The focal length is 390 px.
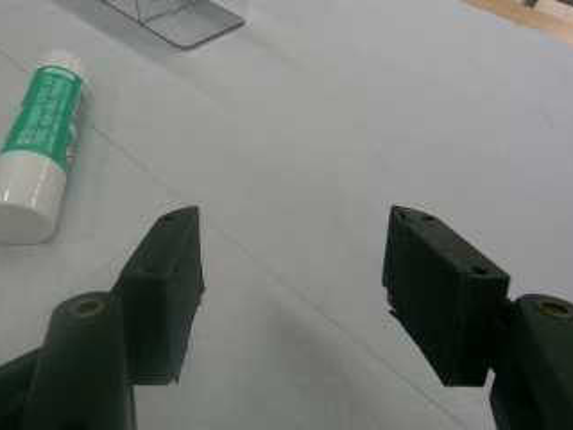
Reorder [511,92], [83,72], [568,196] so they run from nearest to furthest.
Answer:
1. [83,72]
2. [568,196]
3. [511,92]

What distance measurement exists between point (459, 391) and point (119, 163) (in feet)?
0.539

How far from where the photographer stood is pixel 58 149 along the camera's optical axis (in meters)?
0.149

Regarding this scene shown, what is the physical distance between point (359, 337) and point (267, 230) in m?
0.055

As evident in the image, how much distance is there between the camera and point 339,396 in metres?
0.130

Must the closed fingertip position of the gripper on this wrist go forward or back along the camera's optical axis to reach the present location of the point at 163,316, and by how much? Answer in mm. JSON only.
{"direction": "back", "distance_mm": 42}

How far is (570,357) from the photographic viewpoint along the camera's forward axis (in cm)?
5.8

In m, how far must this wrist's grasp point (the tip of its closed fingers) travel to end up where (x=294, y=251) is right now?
0.048

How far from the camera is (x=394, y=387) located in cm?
13.4

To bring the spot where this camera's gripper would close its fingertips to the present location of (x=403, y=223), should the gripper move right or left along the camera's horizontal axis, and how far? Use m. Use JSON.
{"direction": "right", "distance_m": 0.026}

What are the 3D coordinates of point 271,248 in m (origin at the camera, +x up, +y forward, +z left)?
(-0.014, 0.160, 0.007)

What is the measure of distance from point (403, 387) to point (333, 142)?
0.118 metres

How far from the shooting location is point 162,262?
7.3 centimetres

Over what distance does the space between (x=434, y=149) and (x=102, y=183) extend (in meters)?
0.165

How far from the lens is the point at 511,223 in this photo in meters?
0.187

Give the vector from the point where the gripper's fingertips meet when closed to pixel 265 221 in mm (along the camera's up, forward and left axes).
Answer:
(4, 54, 10)

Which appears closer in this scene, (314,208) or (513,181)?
(314,208)

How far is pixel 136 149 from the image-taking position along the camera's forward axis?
0.181 meters

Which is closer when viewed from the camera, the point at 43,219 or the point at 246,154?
the point at 43,219

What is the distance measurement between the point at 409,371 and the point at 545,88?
22.0cm

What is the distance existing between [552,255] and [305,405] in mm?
130

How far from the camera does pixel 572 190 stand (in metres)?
0.205

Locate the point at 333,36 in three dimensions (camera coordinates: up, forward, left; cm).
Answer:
(12.1, 26.6, -3.2)

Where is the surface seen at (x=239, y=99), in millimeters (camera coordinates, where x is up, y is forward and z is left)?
(64, 213, 27)

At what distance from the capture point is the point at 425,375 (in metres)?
0.138

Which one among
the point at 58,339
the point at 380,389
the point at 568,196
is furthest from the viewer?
the point at 568,196

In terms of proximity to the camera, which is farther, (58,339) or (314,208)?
(314,208)
